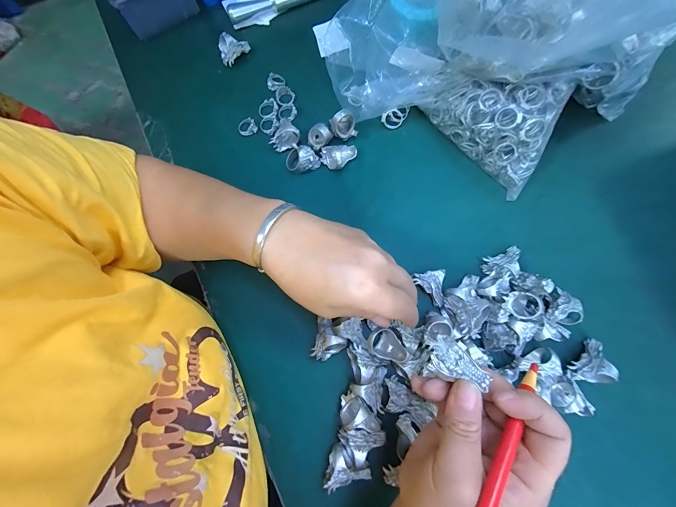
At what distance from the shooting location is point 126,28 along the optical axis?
0.409m

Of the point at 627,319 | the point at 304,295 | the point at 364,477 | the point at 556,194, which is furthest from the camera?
the point at 556,194

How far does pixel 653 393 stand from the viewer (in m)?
0.278

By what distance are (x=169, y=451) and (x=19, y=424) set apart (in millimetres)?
87

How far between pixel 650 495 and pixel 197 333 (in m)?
0.404

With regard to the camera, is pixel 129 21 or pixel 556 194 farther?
pixel 129 21

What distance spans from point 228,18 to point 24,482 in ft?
1.579

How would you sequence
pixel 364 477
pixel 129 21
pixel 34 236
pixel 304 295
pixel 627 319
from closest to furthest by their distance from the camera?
pixel 34 236, pixel 304 295, pixel 364 477, pixel 627 319, pixel 129 21

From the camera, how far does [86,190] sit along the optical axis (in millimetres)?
184

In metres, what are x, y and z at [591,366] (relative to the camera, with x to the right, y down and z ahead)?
(0.221, 0.099, 0.271)

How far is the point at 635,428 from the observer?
10.92 inches

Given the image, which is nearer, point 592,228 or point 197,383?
point 197,383

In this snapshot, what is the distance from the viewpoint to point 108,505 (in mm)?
153

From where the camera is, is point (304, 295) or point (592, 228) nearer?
point (304, 295)

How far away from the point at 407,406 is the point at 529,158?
0.265 metres

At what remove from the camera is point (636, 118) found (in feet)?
1.158

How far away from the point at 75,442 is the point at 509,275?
1.065ft

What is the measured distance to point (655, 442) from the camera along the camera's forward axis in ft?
0.899

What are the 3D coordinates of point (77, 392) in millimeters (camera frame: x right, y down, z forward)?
(-117, 62, 139)

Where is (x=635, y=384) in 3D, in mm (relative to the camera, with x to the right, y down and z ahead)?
(267, 118, 278)

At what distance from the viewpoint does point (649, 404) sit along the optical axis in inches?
10.92

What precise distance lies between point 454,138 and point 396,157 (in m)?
0.066

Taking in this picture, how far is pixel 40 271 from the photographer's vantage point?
15.1 cm
